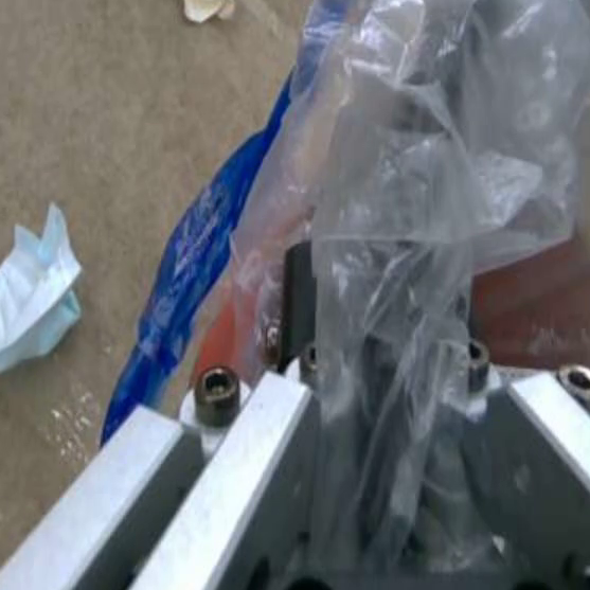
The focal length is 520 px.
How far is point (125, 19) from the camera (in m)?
0.67
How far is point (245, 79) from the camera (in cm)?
71.7
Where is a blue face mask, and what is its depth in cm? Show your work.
Pixel: (12, 313)
Endpoints: (1, 263), (56, 342)
Size in the image = √((56 - 1)² + (342 - 263)²) = 96 px
Physical size ≈ 7.8 cm
Distance = focal length · physical size / size in the image = 520 · 7.8 / 96 = 42.2 cm
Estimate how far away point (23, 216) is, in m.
0.47
